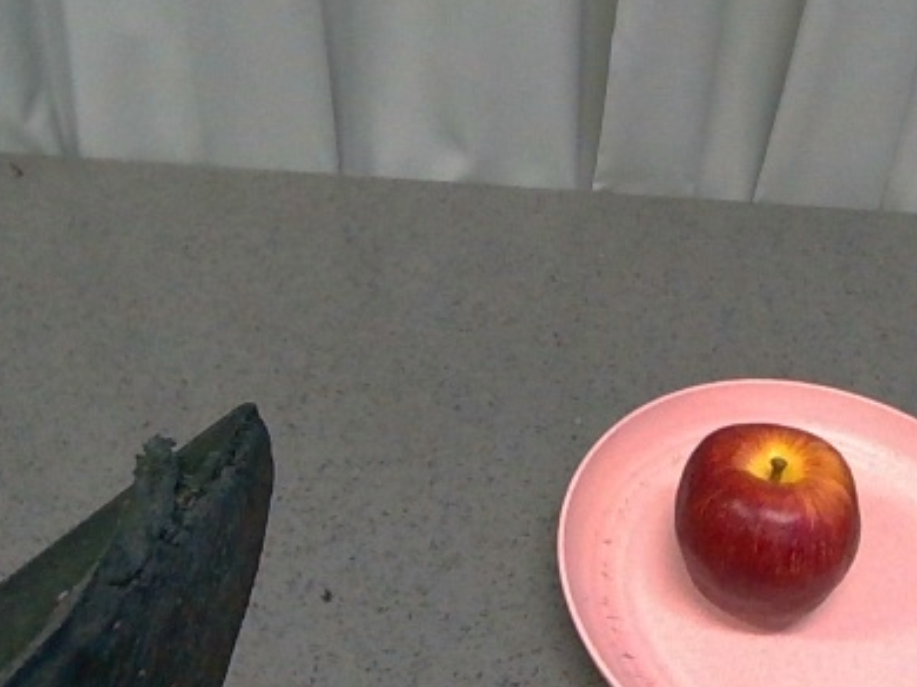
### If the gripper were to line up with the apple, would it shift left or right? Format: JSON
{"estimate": "right"}

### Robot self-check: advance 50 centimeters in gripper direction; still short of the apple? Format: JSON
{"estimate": false}

